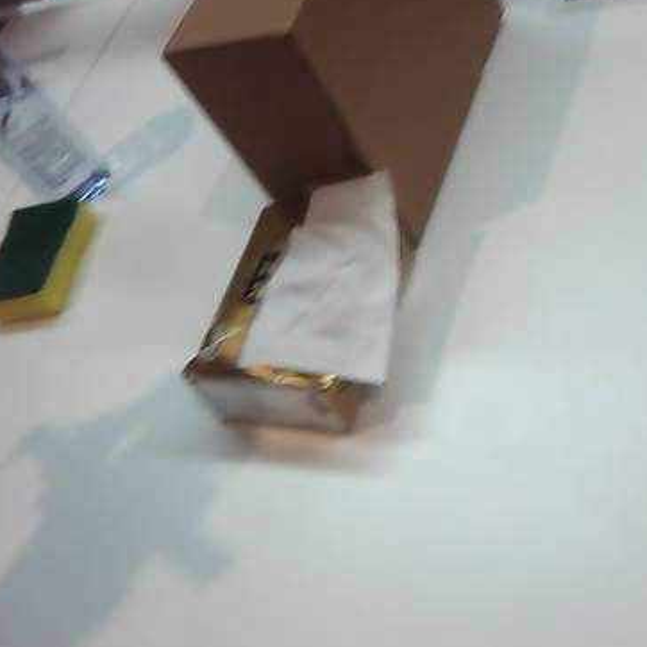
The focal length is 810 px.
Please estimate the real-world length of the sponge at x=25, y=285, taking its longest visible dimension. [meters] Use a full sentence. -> The estimate for the length of the sponge at x=25, y=285 is 0.117 meters.
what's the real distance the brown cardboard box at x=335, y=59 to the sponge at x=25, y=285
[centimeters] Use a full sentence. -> The actual distance between the brown cardboard box at x=335, y=59 and the sponge at x=25, y=285 is close to 34.8 centimeters.
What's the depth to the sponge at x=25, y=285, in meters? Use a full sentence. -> Along the camera's viewing axis, the sponge at x=25, y=285 is 0.649 meters out.
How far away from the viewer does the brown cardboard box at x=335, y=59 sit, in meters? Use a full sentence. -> Relative to the camera, the brown cardboard box at x=335, y=59 sits at a depth of 0.453 meters.
